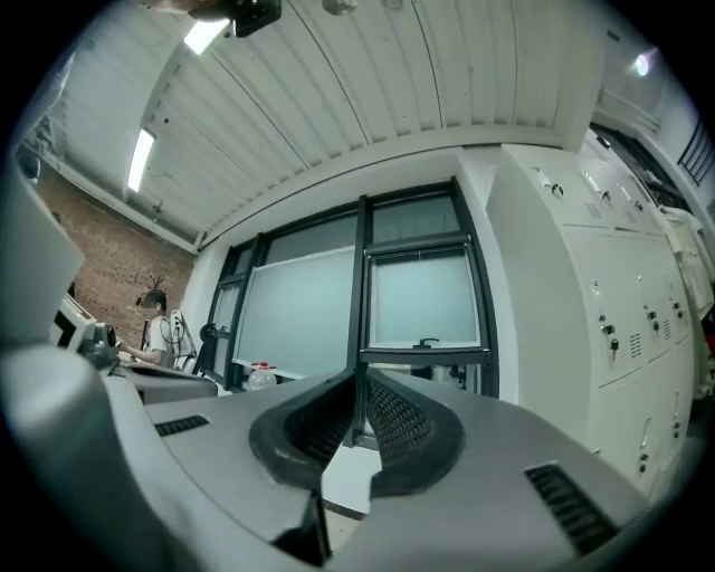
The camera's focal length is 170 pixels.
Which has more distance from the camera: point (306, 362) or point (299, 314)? Point (299, 314).
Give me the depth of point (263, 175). 1.66 metres.
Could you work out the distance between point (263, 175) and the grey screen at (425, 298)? 2.23 metres.
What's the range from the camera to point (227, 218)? 2.26 metres.
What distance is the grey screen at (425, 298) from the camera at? 1.17 metres.
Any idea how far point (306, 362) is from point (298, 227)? 1.61 metres.
